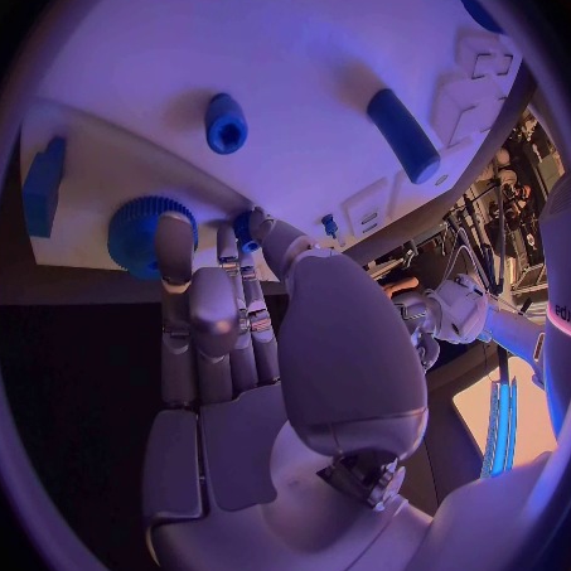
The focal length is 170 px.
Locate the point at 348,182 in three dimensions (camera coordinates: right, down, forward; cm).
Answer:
(5.2, -6.9, 12.6)

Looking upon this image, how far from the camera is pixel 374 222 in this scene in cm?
21.2

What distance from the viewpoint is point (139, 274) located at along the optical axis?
94mm

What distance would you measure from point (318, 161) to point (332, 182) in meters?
0.032

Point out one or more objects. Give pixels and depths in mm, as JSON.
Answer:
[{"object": "blue toothed wheel", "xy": [139, 231], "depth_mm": 72}, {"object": "longer blue rod", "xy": [403, 135], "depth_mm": 48}, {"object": "short blue peg", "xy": [224, 122], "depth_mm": 37}]

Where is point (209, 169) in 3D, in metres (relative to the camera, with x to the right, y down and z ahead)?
(-0.033, -0.041, 0.064)

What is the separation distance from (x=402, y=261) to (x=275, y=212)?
5.251 feet

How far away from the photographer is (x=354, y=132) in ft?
0.242

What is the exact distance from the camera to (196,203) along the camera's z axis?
0.303 ft

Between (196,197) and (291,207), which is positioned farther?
(291,207)

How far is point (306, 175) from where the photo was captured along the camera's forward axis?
3.95 inches

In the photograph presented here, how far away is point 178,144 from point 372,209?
0.191 meters

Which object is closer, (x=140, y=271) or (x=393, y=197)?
(x=140, y=271)

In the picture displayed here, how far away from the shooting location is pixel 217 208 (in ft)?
0.342

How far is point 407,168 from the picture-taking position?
53mm

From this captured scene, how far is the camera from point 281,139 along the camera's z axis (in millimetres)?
68

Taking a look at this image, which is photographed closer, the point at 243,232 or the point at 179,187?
the point at 179,187

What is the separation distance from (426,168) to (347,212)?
0.400 ft
